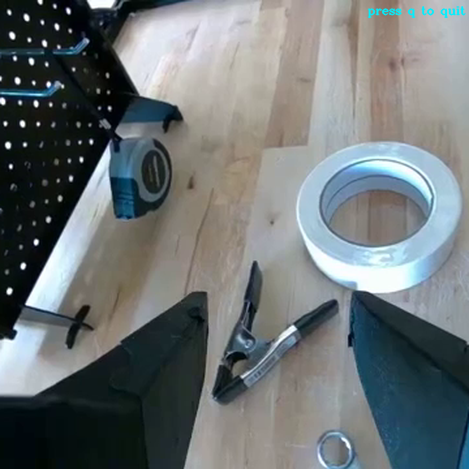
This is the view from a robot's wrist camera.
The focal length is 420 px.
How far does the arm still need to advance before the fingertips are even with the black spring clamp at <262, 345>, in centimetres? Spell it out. Fifteen centimetres
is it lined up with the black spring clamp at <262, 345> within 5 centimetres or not No
